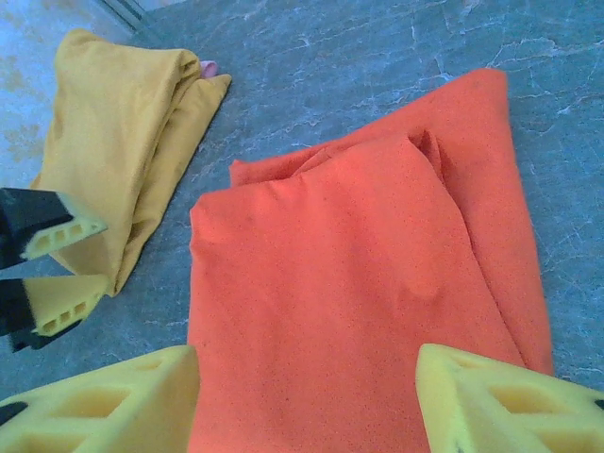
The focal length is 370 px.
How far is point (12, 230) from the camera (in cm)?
22.6
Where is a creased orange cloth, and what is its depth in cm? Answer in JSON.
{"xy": [372, 244], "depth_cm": 18.4}
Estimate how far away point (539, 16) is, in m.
0.221
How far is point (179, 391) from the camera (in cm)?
8.2
